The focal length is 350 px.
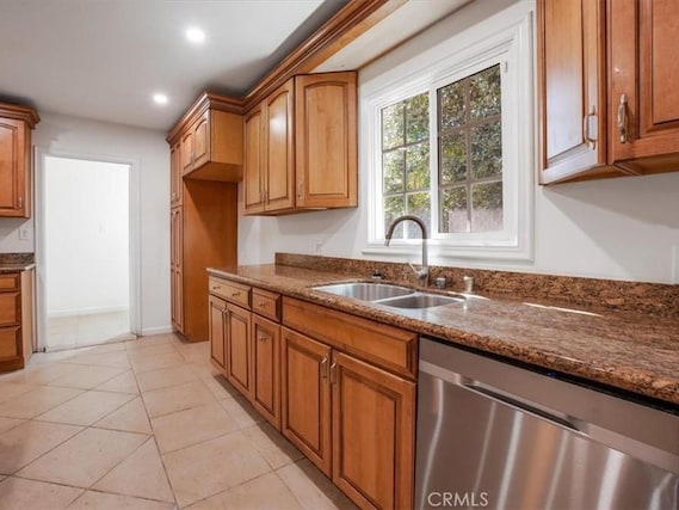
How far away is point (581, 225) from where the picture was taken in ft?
4.49

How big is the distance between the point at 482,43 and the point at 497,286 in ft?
3.83

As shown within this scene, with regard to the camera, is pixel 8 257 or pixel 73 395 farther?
pixel 8 257

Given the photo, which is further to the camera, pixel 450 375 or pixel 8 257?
pixel 8 257

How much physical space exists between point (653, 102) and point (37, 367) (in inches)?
177

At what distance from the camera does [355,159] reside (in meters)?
2.44

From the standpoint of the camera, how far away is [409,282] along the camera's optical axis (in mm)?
2017

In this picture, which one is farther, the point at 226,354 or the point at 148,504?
the point at 226,354

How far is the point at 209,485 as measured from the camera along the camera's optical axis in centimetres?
166

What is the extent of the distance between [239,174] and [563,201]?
3.01 metres

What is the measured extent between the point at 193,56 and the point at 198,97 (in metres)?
0.75

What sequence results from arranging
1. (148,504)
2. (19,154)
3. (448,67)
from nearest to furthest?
(148,504) < (448,67) < (19,154)

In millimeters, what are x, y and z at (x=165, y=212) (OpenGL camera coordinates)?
(-2165, 535, -4305)

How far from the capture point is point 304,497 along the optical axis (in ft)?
5.21

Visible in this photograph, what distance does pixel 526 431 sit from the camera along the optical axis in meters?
0.88

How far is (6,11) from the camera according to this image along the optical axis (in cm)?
203

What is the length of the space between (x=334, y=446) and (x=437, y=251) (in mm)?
1105

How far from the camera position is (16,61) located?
8.47 feet

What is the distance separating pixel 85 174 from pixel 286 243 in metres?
4.16

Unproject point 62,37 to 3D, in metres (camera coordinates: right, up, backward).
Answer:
(-1.84, 1.44, -2.30)

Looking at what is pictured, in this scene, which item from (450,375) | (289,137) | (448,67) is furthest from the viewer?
(289,137)

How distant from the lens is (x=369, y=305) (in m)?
1.38

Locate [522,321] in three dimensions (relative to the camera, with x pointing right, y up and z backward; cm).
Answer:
(57, -21, -109)
